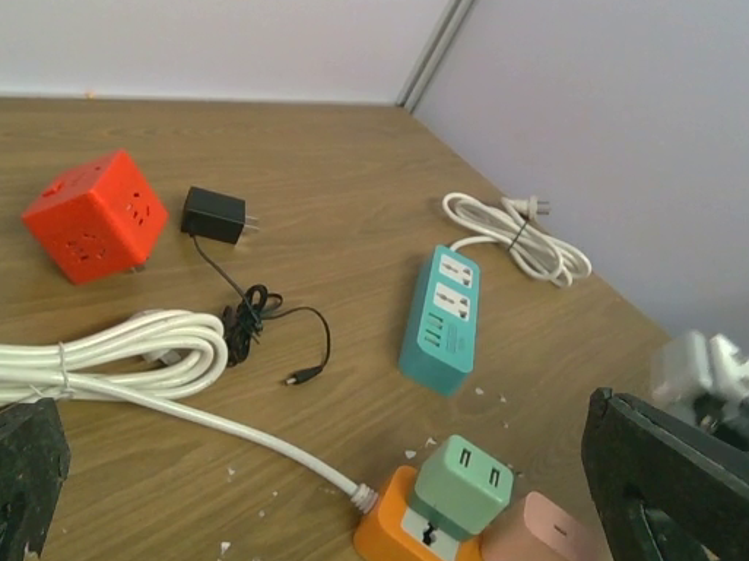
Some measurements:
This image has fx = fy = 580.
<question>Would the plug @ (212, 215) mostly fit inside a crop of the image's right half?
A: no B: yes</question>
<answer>A</answer>
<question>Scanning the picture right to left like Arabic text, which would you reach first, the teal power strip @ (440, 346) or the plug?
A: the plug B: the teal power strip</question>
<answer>B</answer>
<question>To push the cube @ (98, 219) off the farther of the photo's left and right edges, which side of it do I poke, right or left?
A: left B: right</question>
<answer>A</answer>
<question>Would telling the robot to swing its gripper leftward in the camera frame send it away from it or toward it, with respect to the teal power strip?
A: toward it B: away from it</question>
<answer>B</answer>
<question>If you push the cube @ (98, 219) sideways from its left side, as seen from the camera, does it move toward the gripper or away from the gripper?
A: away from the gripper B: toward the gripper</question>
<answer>B</answer>
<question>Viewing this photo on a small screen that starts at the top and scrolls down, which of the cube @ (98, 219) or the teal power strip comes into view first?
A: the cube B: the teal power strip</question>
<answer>A</answer>
